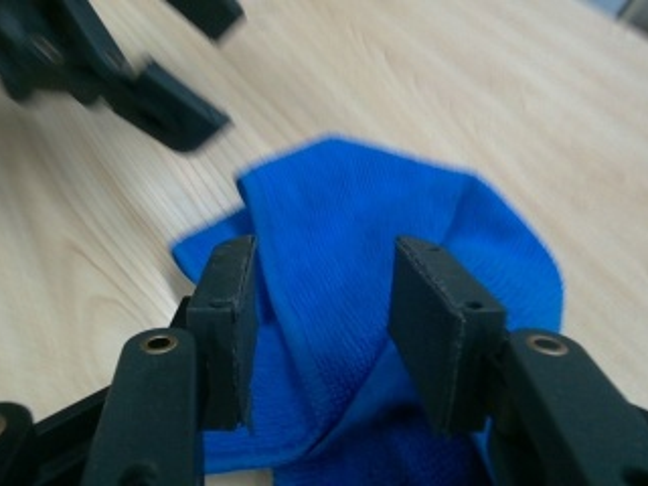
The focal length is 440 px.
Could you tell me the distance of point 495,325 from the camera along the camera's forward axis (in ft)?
0.24

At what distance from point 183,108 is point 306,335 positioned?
93 millimetres

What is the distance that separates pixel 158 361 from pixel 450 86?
287 mm

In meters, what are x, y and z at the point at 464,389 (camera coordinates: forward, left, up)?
(0.076, -0.023, -0.025)

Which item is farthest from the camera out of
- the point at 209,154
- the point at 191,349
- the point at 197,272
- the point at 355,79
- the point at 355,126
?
the point at 355,79

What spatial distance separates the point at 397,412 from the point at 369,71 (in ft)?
0.73

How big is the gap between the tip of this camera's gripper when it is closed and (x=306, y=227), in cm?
7.6

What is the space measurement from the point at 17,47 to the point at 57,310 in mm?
94

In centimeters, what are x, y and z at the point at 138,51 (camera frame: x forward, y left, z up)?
(26.0, 11.3, 11.7)

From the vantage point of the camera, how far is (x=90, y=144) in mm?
212

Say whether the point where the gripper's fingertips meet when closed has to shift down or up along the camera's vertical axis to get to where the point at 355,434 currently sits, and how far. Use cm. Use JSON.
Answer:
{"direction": "down", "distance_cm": 5.7}

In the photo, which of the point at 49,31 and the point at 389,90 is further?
the point at 389,90

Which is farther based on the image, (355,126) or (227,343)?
(355,126)

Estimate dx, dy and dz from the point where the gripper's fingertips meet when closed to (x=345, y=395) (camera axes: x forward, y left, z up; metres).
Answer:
(0.037, -0.008, -0.045)

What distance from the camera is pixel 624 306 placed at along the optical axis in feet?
0.72

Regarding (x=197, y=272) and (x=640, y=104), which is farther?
(x=640, y=104)

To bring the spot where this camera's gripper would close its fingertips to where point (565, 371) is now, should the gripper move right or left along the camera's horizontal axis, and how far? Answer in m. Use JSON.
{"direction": "right", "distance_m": 0.034}

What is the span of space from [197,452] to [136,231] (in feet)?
0.52

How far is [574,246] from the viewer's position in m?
0.24

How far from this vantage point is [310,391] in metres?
0.15

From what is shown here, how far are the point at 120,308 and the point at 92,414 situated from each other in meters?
0.11

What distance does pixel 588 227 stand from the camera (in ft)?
0.81

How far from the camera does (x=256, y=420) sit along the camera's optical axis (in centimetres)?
15.0

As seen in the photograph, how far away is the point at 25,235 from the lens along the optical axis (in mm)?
177

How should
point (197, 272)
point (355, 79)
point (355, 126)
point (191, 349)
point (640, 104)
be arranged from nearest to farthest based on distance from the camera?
point (191, 349), point (197, 272), point (355, 126), point (355, 79), point (640, 104)

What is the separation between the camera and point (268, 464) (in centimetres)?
14.1

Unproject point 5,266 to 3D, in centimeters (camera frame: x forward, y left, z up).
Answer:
(16.8, 13.0, -1.0)
